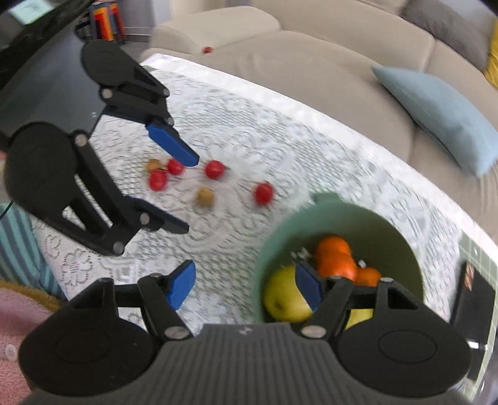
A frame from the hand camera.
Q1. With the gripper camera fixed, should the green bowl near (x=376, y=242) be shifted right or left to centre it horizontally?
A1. left

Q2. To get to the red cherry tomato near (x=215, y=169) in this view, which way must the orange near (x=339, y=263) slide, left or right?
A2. left

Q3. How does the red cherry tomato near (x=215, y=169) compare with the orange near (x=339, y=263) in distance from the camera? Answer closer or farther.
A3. farther

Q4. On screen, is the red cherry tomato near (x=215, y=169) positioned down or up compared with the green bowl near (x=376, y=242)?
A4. up

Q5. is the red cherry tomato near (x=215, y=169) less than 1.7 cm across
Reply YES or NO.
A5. NO

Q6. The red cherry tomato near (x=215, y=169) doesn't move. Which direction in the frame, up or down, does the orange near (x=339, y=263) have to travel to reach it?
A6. up

